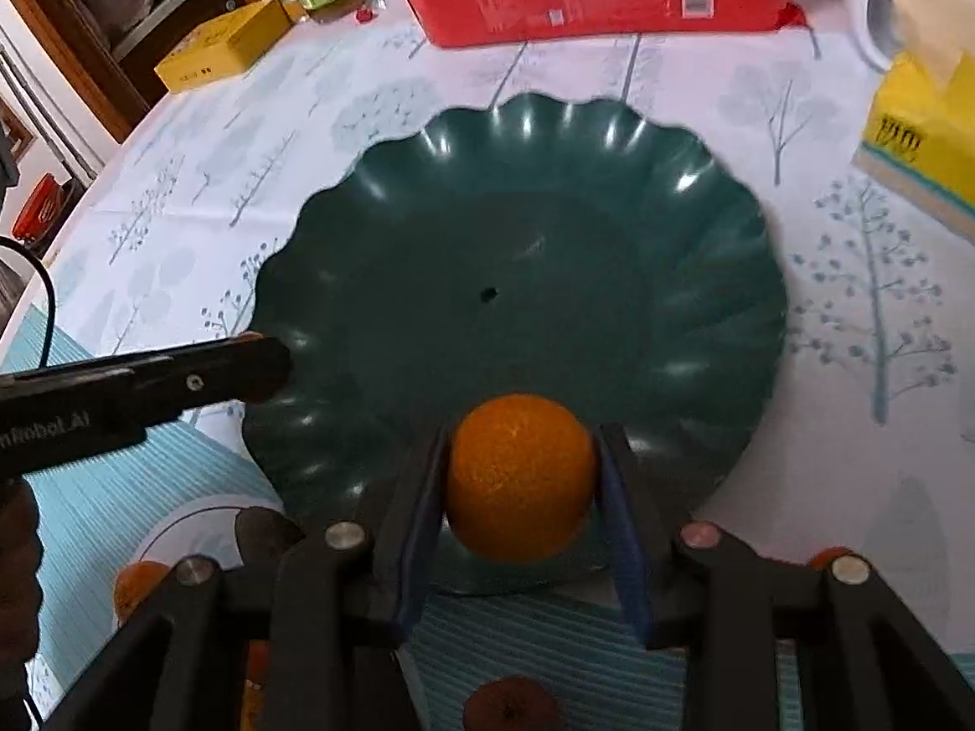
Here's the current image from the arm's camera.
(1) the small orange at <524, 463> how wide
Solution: 1.2 in
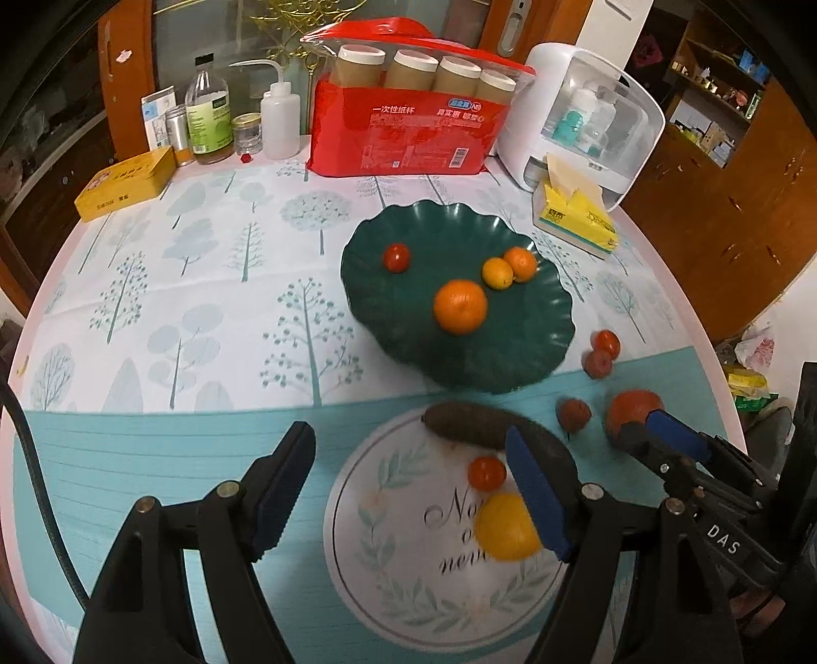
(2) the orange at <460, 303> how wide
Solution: 1.9 in
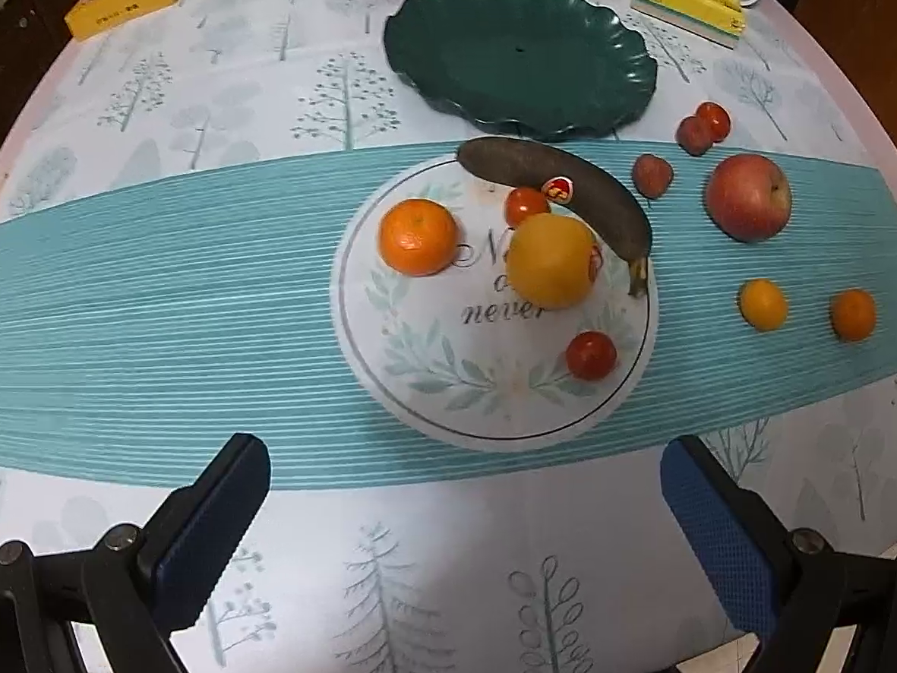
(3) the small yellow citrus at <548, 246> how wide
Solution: 1.8 in
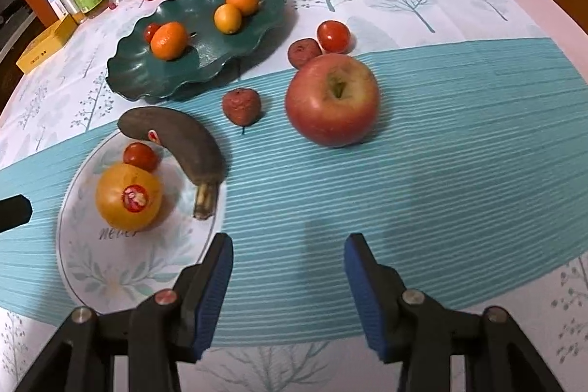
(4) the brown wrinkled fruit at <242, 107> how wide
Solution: 1.2 in
